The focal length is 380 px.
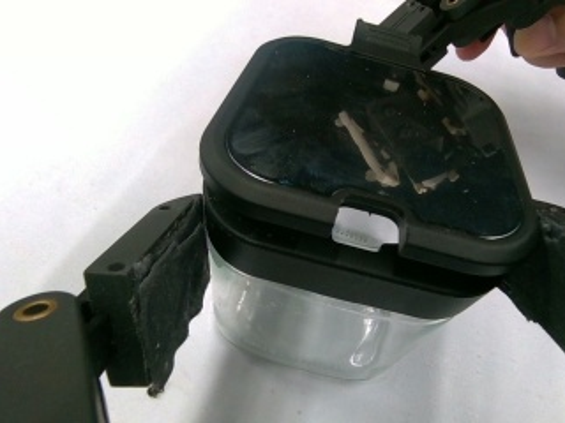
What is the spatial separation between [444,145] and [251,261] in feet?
0.163

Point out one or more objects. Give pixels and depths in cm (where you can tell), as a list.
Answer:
- lid (366, 133): 8.3 cm
- container (295, 325)

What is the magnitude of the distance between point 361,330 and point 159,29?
0.252 meters

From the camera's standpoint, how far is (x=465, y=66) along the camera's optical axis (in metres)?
0.295

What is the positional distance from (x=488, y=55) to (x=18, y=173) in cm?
34.0

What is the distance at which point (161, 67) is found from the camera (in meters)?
0.246

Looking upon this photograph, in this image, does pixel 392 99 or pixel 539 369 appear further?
pixel 539 369

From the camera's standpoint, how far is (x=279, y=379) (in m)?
0.141

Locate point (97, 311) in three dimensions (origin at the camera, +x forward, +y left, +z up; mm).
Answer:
(69, 32, -17)

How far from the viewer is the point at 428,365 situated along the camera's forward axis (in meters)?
0.149

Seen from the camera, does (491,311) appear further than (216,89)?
No

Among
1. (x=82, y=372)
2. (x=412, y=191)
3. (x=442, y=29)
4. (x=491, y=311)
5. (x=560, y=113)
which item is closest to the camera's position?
(x=82, y=372)

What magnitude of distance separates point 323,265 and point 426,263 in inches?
0.79

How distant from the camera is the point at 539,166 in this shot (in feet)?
0.759

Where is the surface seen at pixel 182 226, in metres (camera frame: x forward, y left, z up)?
(0.086, 0.022, -0.003)

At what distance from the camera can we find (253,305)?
10.2 cm

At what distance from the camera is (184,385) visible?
5.41 inches

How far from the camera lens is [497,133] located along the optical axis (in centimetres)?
8.7
